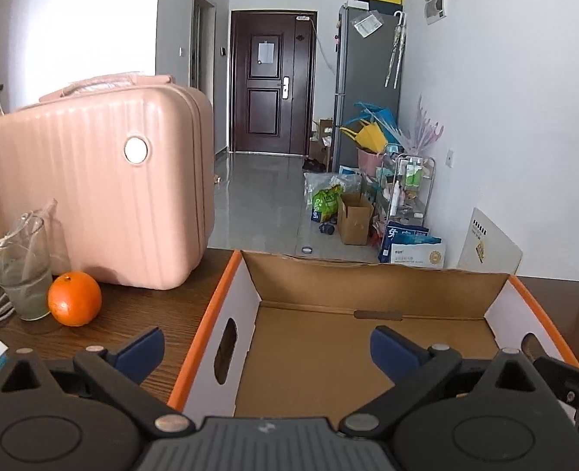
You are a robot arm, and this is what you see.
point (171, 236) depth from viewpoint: 322 millimetres
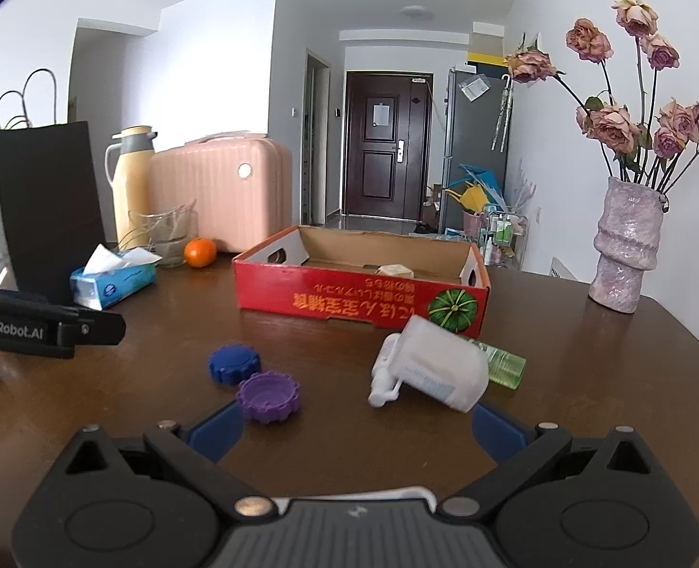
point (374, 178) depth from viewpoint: 4833 millimetres
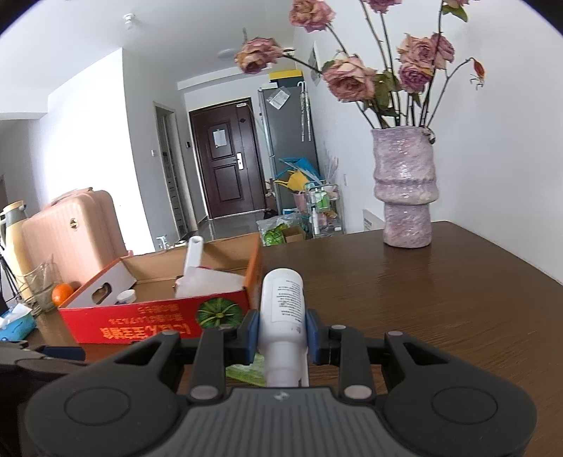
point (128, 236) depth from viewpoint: 2675 millimetres
